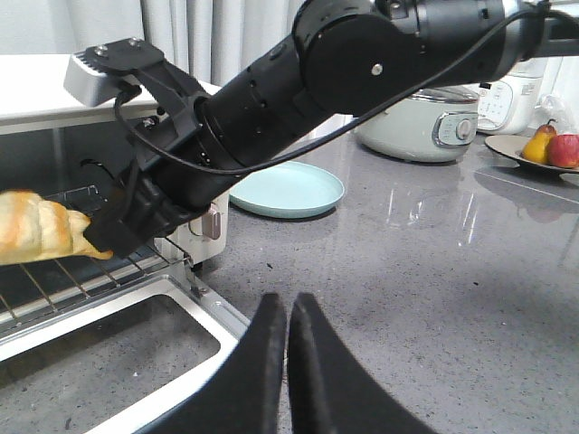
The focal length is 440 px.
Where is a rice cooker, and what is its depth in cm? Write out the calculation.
Position in the image: (421, 122)
Edges: (354, 132), (476, 122)
Apparent span = √((476 − 354)² + (132 − 122)²) = 122 px
True span ≈ 24.0 cm
Distance from the camera = focal length × true span / apparent span = 440 × 24.0 / 122 = 86.6 cm
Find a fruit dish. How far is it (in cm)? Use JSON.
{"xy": [509, 145], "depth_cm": 97.0}
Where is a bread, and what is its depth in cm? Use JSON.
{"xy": [36, 226], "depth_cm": 29.9}
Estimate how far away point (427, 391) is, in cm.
36.9
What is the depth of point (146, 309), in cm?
42.3
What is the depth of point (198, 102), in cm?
27.9
